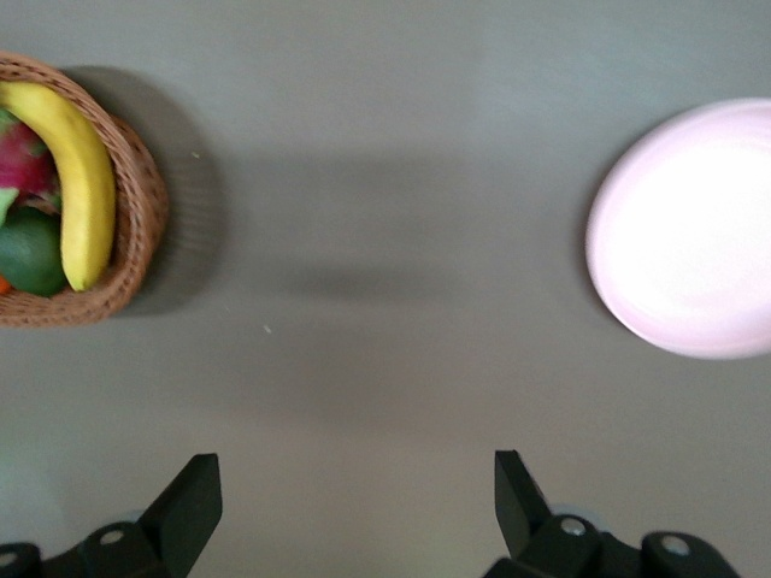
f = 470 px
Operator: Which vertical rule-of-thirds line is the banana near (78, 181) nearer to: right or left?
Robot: Left
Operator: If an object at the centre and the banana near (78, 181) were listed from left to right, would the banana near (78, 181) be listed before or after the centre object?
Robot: Before
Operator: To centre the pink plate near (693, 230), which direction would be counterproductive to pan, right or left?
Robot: Left
